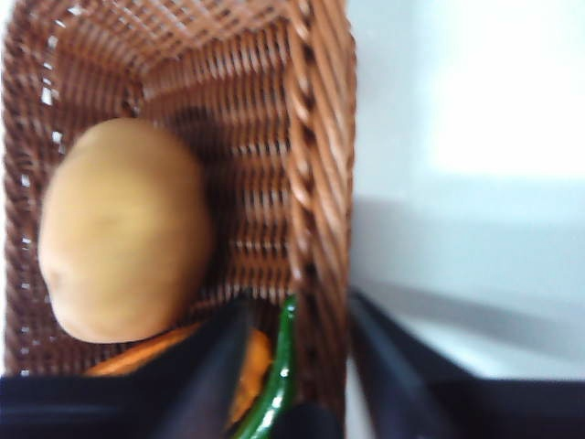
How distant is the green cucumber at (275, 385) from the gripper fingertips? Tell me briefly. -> From the end effector fingertips to the green cucumber at (275, 385) it is 2.8 cm.
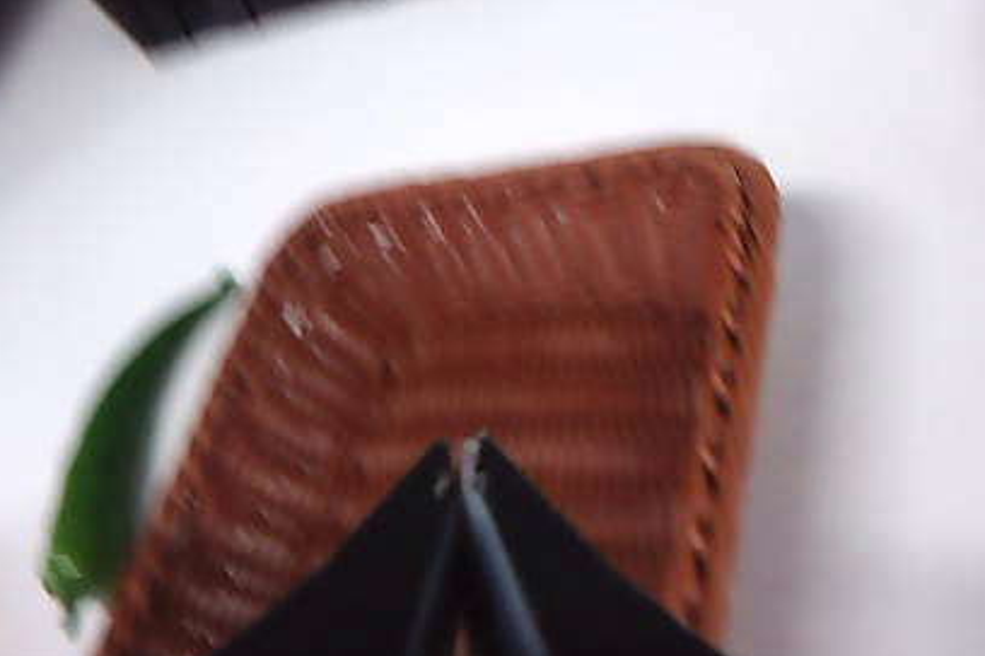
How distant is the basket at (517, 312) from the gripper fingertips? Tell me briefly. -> From the end effector fingertips to the basket at (517, 312) it is 28.5 cm.
